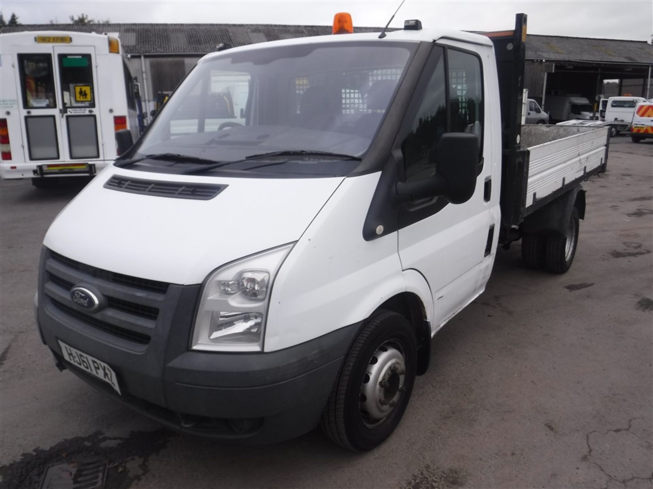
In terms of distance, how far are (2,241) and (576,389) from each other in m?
7.39

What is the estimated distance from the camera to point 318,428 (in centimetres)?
311

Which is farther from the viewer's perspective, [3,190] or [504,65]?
[3,190]

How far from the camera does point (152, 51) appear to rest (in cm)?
2791

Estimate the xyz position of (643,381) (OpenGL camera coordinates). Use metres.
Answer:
(2.19, -0.94, -3.83)

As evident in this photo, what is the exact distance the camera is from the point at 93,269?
8.52 feet

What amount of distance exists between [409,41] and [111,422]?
2825 mm

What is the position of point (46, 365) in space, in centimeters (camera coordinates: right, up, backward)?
(-204, -89, -404)

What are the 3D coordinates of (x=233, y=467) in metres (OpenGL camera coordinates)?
(-0.49, -1.19, -2.95)

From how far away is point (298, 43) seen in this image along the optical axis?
3.40 metres

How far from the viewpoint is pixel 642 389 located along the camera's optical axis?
371 cm

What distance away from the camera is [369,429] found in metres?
2.94

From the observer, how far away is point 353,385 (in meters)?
2.68

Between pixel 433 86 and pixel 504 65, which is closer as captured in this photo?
pixel 433 86

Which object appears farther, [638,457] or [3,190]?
[3,190]

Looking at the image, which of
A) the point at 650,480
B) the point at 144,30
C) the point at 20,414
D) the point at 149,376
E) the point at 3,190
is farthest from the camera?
the point at 144,30

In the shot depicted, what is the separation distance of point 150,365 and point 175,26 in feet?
115

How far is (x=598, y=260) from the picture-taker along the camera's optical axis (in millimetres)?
6672

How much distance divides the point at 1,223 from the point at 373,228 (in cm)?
817

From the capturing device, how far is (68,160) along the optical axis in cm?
1048

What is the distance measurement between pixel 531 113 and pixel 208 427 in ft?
97.7

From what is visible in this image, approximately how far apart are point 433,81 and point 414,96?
25 cm

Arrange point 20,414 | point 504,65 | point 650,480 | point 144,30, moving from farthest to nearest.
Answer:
point 144,30, point 504,65, point 20,414, point 650,480
